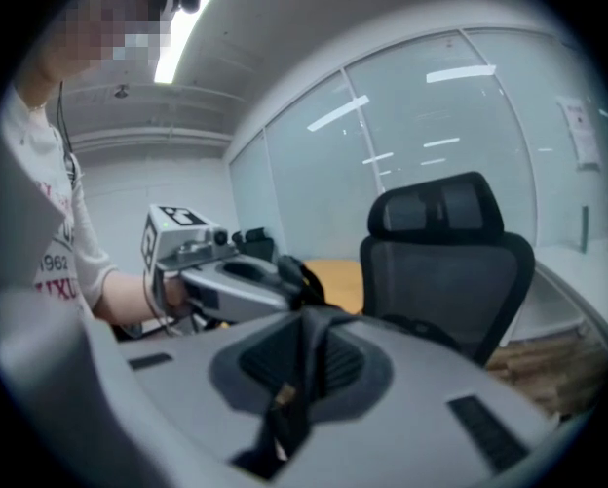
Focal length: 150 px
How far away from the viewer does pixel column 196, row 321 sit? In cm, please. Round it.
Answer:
13 centimetres
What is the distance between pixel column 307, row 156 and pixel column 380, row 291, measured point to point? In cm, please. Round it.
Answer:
118 centimetres
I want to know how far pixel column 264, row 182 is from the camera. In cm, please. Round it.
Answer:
160 centimetres
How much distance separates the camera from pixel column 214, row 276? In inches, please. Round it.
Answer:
5 inches
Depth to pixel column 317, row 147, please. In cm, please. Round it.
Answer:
109 centimetres
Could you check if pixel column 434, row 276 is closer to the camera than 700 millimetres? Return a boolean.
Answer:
true
